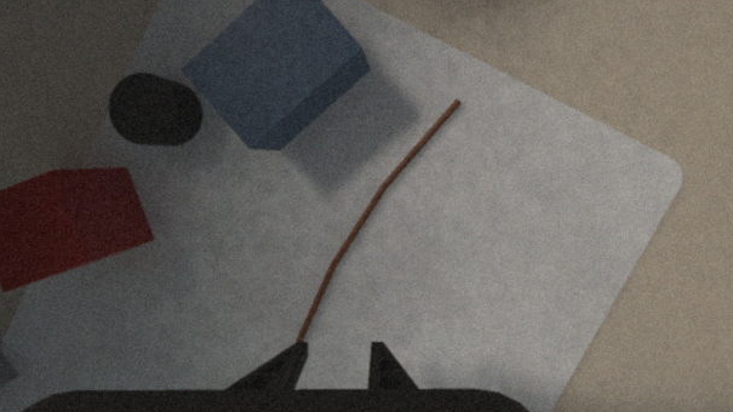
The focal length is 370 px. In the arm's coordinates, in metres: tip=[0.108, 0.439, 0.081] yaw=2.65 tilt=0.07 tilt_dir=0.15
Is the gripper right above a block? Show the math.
Block: at (278, 64)
Where the gripper would land: (360, 288)
Offset right in the image ~ -0.028 m
Offset up in the image ~ 0.103 m
Image right, in the arm's axes = (cos(yaw), sin(yaw)) = (cos(2.65), sin(2.65)) = (-0.882, 0.472)
Image up, in the arm's axes = (-sin(yaw), cos(yaw)) = (-0.472, -0.882)
Move = offset right * image right + offset up * image up = -0.028 * (-0.882, 0.472) + 0.103 * (-0.472, -0.882) = (-0.024, -0.104) m
New position = tip + move = (0.108, 0.439) + (-0.024, -0.104) = (0.084, 0.335) m
Distance to move = sqrt((-0.024)**2 + (-0.104)**2) = 0.107 m
Lined up (within 0.02 m)? 0.107 >= 0.02, so no
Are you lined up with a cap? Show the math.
Cap: at (154, 110)
Where the gripper would land: (360, 288)
Offset right in the image ~ -0.090 m
Offset up in the image ~ 0.088 m
Image right, in the arm's axes = (cos(yaw), sin(yaw)) = (cos(2.65), sin(2.65)) = (-0.882, 0.472)
Image up, in the arm's axes = (-sin(yaw), cos(yaw)) = (-0.472, -0.882)
Move = offset right * image right + offset up * image up = -0.090 * (-0.882, 0.472) + 0.088 * (-0.472, -0.882) = (0.038, -0.120) m
New position = tip + move = (0.108, 0.439) + (0.038, -0.120) = (0.146, 0.319) m
Distance to move = sqrt(0.038**2 + (-0.120)**2) = 0.126 m
Lined up (within 0.02 m)? 0.126 >= 0.02, so no
